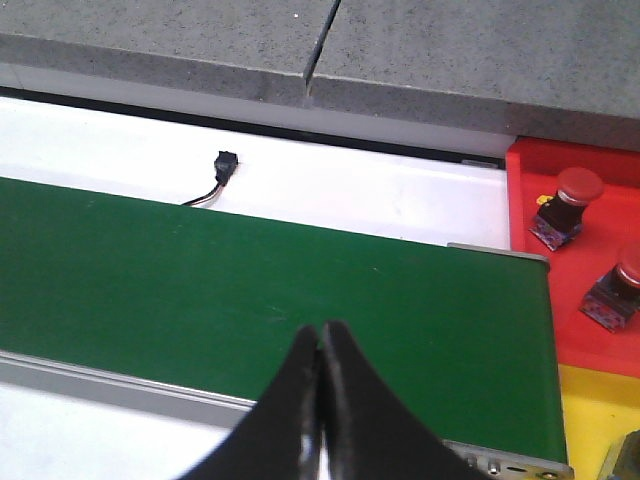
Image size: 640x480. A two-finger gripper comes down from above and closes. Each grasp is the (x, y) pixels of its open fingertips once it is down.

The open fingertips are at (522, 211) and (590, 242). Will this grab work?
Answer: No

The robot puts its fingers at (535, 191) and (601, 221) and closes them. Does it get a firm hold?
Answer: Yes

